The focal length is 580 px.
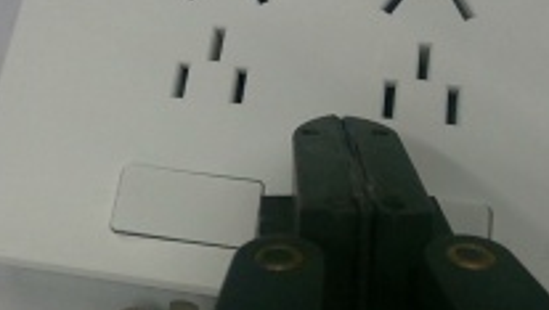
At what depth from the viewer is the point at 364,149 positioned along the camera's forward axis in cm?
8.8

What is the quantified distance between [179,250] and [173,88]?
35mm

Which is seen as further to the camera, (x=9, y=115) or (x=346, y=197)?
(x=9, y=115)

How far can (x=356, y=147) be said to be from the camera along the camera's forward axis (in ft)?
0.292

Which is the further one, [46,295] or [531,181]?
[46,295]

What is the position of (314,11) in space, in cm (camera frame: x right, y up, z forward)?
(0.9, 3.1, 12.5)

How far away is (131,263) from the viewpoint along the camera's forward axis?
116mm

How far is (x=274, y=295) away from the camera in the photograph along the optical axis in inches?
2.62

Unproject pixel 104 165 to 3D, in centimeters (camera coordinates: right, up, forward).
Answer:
(-3.5, -0.2, 12.2)

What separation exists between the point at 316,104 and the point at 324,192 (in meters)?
0.042

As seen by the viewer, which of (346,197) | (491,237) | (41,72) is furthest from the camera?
(41,72)

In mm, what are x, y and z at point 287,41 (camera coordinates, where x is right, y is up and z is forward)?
(3, 25, 124)

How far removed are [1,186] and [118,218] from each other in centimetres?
2.8

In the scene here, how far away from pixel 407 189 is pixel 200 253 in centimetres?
5.1

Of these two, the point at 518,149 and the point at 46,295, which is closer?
the point at 518,149

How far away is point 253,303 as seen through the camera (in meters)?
0.065

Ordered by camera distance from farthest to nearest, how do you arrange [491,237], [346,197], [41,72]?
[41,72]
[491,237]
[346,197]

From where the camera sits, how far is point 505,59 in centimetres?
11.7

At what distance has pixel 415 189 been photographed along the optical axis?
79 mm

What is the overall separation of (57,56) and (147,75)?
0.87 inches

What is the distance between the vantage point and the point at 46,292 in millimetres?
143

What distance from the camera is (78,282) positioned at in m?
0.142

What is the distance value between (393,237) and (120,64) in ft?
0.257
